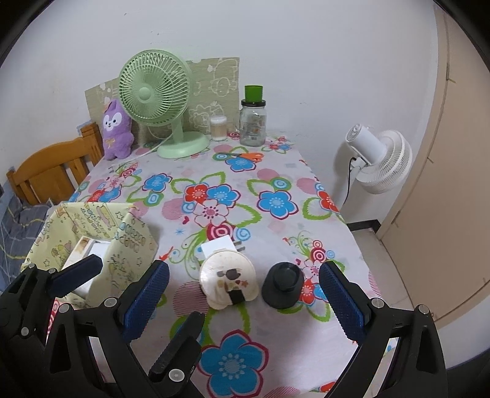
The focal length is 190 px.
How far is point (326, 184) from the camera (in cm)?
86.8
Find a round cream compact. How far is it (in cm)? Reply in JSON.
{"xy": [227, 274], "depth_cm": 23.3}
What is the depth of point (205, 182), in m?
0.419
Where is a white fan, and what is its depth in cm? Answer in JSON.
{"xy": [382, 166], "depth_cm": 53.6}
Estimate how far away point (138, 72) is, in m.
0.302
